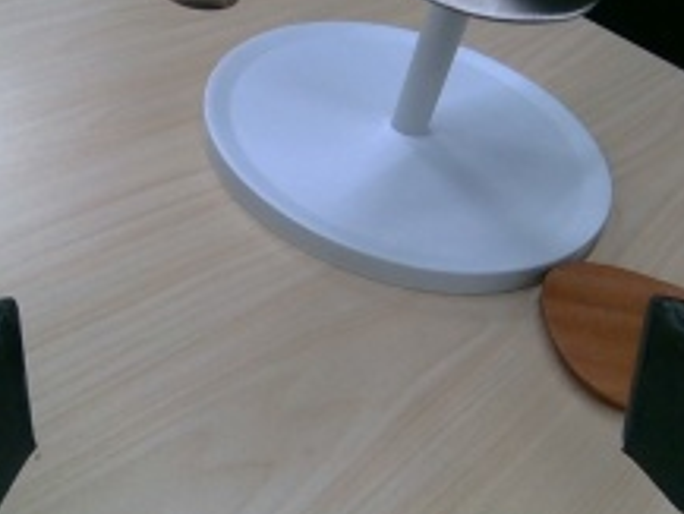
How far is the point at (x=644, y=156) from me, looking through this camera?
I'd estimate 40.1 cm.
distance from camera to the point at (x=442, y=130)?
Around 35.6 cm.
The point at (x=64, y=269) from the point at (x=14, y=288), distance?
About 2.0 cm apart.
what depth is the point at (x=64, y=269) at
Roughly 24.8 cm from the viewpoint.
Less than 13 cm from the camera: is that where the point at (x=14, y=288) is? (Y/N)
N
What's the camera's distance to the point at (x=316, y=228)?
28.1 cm or so.
